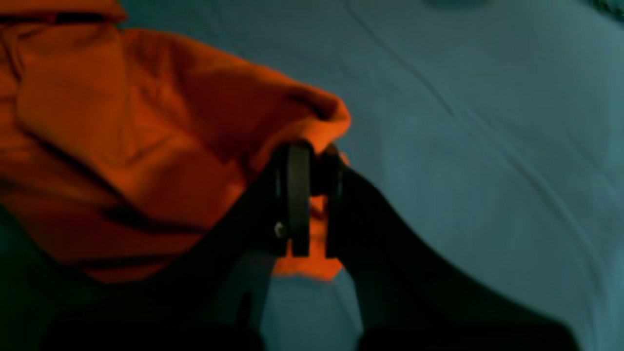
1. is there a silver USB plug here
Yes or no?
No
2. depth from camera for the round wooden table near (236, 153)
This photo doesn't show any round wooden table.
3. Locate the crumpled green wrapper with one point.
I can't tell, because I don't see any crumpled green wrapper.
4. How much larger is the depth of point (442, 45) than that of point (561, 252)?
It's 0.050m farther away.
5. depth from camera for point (380, 37)
Around 0.222m.
6. Is the table near (488, 146) less than 0.14m away from where the picture was taken? Yes or no?
No
